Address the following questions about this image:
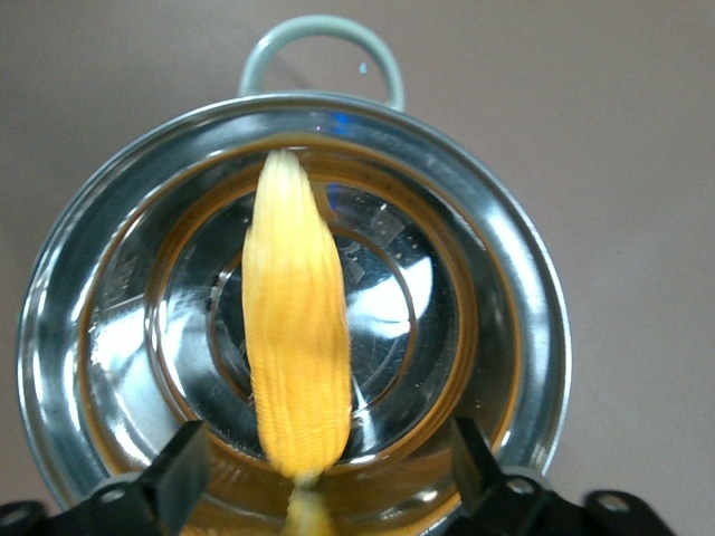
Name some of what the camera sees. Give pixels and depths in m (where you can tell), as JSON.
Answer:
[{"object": "looped handle", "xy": [321, 26]}, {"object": "corn", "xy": [297, 335], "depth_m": 0.201}]

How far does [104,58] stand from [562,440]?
0.449m

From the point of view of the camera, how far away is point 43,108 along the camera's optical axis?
30.4 cm

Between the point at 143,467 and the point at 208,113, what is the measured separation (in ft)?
0.540

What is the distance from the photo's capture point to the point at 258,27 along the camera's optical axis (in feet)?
1.007

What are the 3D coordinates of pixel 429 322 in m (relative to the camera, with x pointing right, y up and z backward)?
(0.044, -0.034, -0.277)

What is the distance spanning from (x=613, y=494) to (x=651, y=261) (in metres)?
0.295

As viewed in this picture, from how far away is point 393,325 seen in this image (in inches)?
11.29

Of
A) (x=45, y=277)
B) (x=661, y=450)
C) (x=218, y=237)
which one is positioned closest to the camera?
(x=45, y=277)

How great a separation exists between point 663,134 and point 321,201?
27.2 centimetres

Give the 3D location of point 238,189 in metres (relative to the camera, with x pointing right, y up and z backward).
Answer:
(-0.063, 0.042, -0.225)

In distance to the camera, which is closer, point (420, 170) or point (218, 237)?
point (420, 170)

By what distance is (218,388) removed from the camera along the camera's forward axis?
0.837 feet

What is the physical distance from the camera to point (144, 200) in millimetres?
190

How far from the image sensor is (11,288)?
314 mm

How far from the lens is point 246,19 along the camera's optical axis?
305 millimetres

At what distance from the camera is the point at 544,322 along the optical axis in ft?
0.669

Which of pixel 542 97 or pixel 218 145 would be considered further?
pixel 542 97
